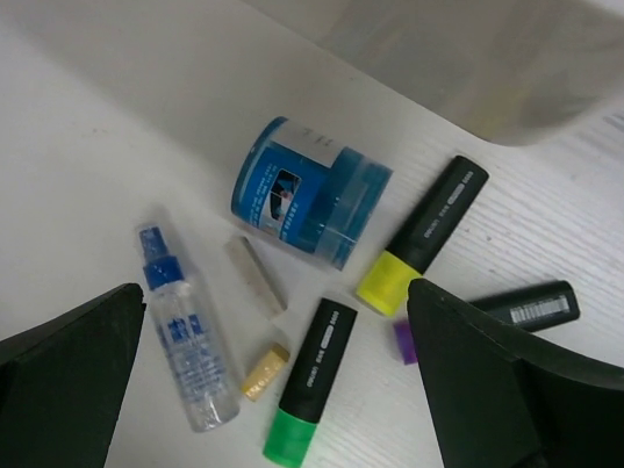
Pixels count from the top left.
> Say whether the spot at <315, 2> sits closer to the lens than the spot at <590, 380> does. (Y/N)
N.
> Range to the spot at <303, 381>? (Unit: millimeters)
278 mm.
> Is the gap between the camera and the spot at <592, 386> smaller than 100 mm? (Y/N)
Y.
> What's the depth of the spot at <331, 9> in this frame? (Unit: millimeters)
296 mm.
